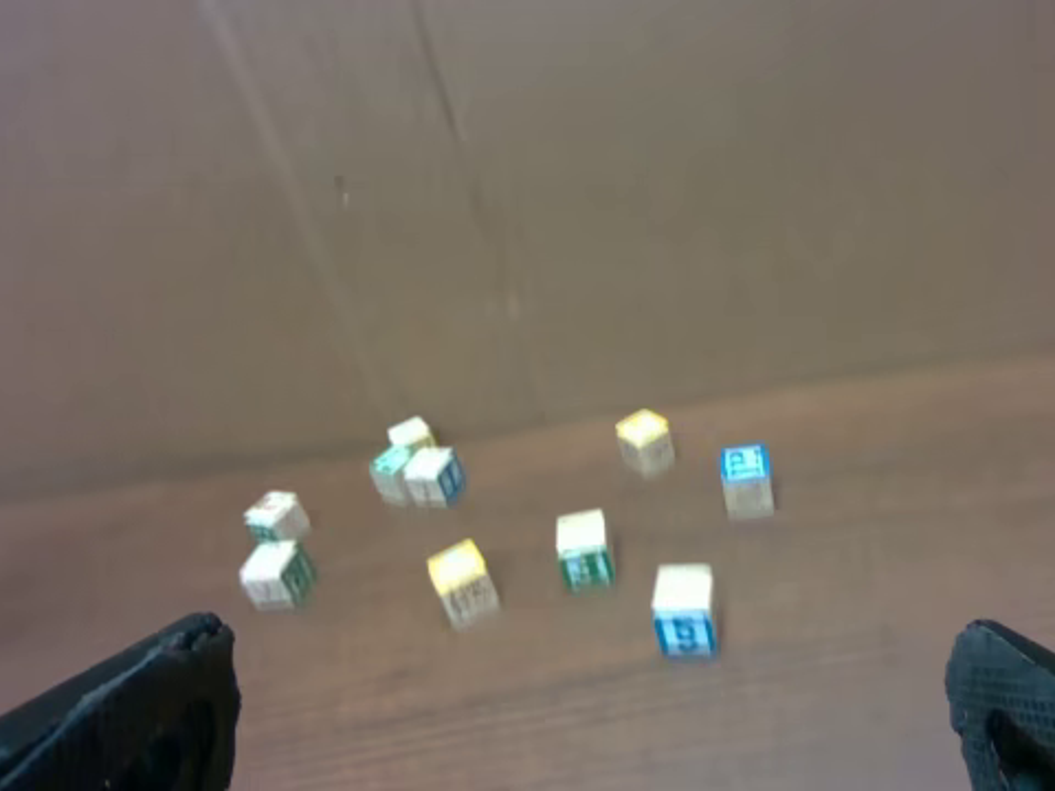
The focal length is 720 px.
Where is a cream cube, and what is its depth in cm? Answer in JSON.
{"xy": [275, 517], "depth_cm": 52.5}
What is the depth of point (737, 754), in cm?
31.7
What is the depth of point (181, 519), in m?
0.614
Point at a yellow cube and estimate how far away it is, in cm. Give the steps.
Location: (462, 581)
Opposite edges: (448, 550), (478, 616)
Apparent span = sqrt((478 - 448)**2 + (616 - 550)**2) = 72 px
Actual span ~ 4.4 cm
Distance = focal length * actual span / apparent span = 720 * 4.4 / 72 = 44.0 cm
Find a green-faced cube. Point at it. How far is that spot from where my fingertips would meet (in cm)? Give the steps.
Where the fingertips would meet: pixel (607, 654), depth ~ 9.5 cm
Green-faced cube: pixel (583, 550), depth ~ 41.9 cm
Forward = object depth - fingertip depth = 41.9 - 9.5 = 32.4 cm
Right of the fingertips ~ -1.5 cm
Down from the fingertips ~ 5.8 cm
Straight-line distance = sqrt(forward**2 + right**2 + down**2) = sqrt(32.4**2 + (-1.5)**2 + 5.8**2) = 32.9 cm
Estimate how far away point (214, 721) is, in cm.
8.8
